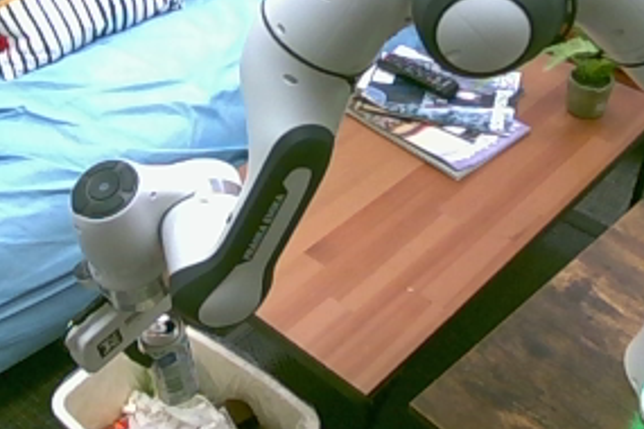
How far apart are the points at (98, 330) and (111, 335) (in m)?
0.032
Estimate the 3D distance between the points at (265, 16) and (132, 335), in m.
0.444
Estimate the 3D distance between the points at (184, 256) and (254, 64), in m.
0.207
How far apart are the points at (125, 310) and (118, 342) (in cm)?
6.6
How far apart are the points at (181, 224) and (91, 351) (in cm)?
20.7
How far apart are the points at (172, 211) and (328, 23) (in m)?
0.274
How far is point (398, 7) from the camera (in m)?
0.773
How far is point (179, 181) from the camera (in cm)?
90.1
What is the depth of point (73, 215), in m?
0.870
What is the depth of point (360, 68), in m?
0.799
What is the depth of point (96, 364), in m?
1.003
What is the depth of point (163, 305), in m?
1.045
